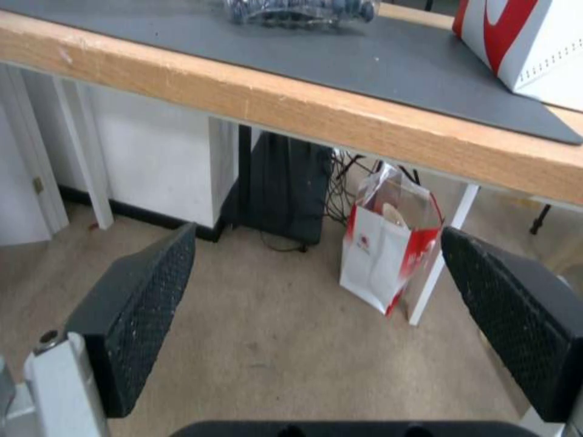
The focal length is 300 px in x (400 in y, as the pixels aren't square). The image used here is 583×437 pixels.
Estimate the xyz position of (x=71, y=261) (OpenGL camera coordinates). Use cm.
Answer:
(-85.0, -11.4, -111.9)

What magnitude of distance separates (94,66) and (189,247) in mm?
208

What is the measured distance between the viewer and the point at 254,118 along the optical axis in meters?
0.232

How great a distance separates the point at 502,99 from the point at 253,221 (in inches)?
41.73

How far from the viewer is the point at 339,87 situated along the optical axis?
24.1cm

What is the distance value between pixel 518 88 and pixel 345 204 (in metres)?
1.237

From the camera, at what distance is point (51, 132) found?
45.72 inches

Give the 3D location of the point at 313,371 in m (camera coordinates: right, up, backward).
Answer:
(0.067, -0.369, -0.968)

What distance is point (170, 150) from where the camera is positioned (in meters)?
1.095

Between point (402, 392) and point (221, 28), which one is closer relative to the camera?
point (221, 28)

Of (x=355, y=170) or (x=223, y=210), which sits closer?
(x=223, y=210)

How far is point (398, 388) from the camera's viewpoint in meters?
0.968

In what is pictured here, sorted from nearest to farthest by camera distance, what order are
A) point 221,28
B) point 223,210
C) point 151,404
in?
1. point 221,28
2. point 151,404
3. point 223,210

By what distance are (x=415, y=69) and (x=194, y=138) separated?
2.930ft

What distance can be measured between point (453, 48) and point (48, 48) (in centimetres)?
48.1

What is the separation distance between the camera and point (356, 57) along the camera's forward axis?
31.1 centimetres

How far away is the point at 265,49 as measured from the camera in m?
0.288

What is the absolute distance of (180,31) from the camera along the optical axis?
295mm

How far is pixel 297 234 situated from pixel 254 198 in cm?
25.0

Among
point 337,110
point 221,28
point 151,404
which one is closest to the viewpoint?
point 337,110

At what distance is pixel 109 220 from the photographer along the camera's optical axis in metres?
1.242

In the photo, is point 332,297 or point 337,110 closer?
point 337,110

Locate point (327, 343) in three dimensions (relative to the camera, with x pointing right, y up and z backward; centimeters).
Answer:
(11.9, -32.0, -103.6)
